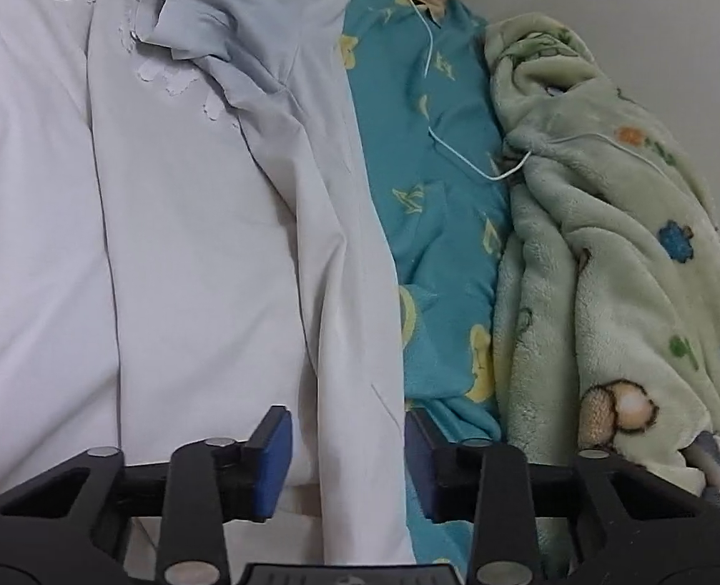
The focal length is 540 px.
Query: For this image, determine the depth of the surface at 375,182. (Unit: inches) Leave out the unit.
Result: 17.8
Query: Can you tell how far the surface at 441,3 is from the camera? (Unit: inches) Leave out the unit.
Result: 35.9
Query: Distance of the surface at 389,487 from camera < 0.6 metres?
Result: Yes
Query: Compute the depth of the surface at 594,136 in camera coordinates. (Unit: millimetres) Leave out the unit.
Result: 598
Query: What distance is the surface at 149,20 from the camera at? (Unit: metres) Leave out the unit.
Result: 0.314
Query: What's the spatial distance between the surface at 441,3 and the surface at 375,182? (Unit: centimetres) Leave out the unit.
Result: 66.6
